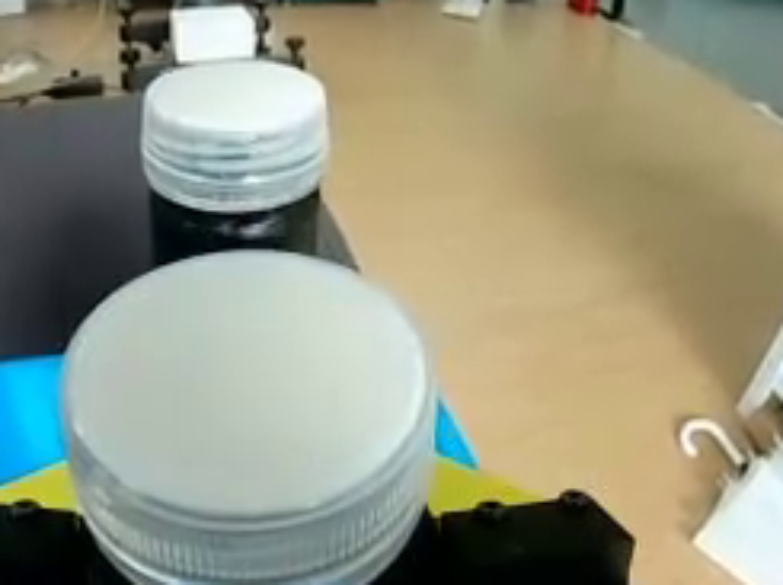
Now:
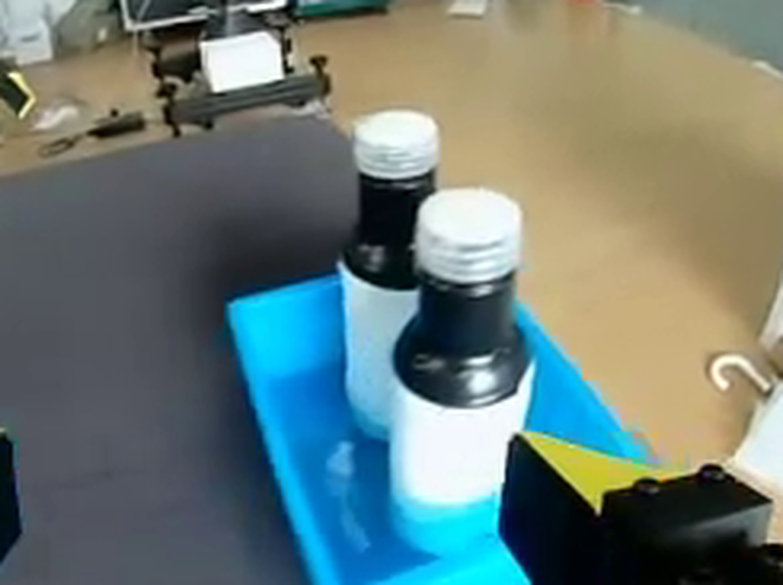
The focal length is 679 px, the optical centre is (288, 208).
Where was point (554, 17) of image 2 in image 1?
[550, 30]
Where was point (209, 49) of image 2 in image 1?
[179, 18]
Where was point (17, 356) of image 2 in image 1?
out of view
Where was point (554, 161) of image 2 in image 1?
[533, 181]
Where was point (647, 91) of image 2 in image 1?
[639, 118]
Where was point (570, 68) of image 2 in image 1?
[561, 85]
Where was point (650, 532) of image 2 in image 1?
on the gripper
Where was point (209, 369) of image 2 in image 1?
out of view
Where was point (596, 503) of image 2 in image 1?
on the gripper
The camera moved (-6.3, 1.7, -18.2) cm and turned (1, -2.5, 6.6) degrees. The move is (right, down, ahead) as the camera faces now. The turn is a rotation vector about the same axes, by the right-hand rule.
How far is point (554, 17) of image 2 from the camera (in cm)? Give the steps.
Same point in image 1: (550, 30)
Lens distortion: too large to triangulate
Estimated depth ≈ 367.2 cm
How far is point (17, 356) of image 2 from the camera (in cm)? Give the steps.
Same point in image 1: out of view, so can't triangulate
Estimated depth ≈ 50.5 cm
